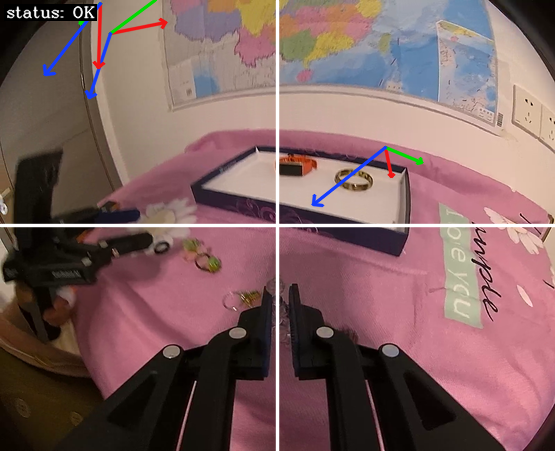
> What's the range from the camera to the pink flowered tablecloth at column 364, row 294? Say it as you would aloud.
Seven inches
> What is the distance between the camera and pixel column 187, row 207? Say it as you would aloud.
Twelve inches
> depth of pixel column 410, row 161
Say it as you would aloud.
Thirteen inches
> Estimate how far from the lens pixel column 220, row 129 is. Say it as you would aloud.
Twenty-two inches
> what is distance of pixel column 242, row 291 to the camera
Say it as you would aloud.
Seven inches
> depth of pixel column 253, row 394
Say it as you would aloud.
Five inches
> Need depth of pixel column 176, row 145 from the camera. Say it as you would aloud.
Twenty-seven inches
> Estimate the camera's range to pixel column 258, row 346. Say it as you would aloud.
Three inches
